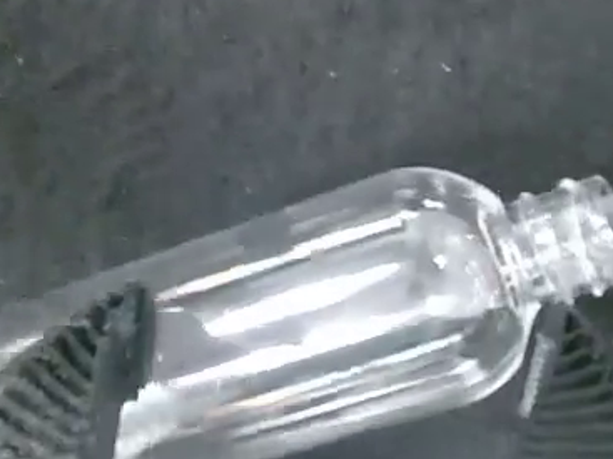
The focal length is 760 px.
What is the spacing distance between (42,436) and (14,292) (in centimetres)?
8.2

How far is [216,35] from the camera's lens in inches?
5.82

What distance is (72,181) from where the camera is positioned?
0.16 m

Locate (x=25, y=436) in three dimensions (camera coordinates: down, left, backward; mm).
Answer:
(26, 35, -93)

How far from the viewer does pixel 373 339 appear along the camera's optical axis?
0.13 m

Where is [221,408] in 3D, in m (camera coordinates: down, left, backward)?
(0.033, 0.016, -0.140)

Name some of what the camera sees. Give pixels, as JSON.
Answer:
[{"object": "clear bottle", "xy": [314, 321]}]

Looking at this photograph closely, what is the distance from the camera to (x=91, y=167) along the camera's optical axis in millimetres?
158

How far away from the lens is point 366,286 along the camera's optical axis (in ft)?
0.44

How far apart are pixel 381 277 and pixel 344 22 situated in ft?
0.16

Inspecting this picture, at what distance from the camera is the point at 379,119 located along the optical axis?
146 mm

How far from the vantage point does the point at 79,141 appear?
0.514 ft

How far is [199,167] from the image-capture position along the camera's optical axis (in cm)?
15.4

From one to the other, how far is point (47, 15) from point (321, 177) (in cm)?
6.6

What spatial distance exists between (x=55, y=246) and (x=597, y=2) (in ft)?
0.38
